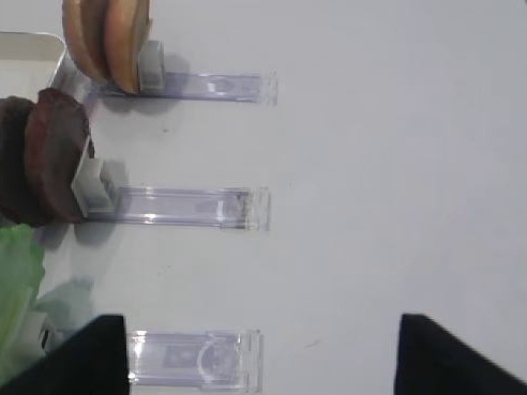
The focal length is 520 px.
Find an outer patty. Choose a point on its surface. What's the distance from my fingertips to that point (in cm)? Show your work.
Where the fingertips would meet: at (261, 347), depth ≈ 12.2 cm
Outer patty: at (57, 133), depth ≈ 34.5 cm
Forward = object depth - fingertip depth = 34.5 - 12.2 = 22.3 cm
Right of the fingertips ≈ -13.5 cm
Down from the fingertips ≈ -9.6 cm
Distance = √(forward² + right² + down²) = √(22.3² + (-13.5)² + (-9.6)²) = 27.8 cm
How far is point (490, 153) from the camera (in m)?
0.450
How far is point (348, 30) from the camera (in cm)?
56.1
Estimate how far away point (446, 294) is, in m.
0.367
